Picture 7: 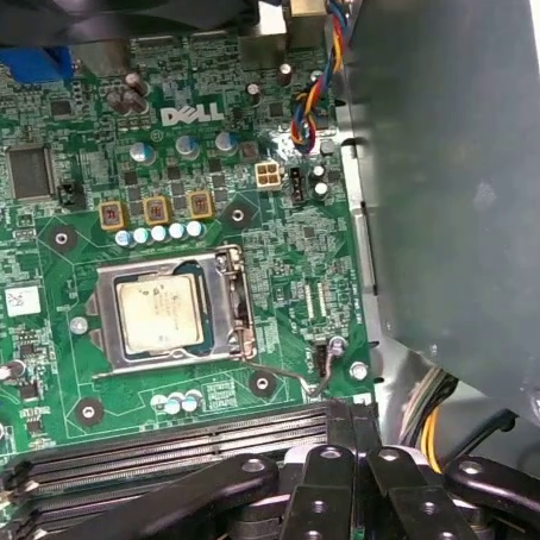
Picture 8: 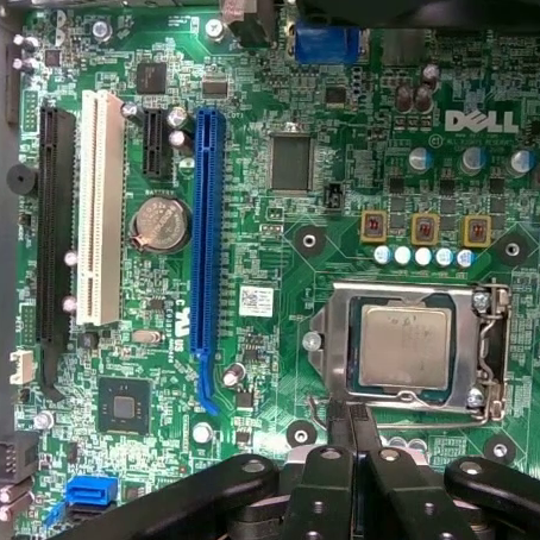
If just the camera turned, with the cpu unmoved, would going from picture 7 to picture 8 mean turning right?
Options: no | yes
no

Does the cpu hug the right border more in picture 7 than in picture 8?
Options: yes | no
no

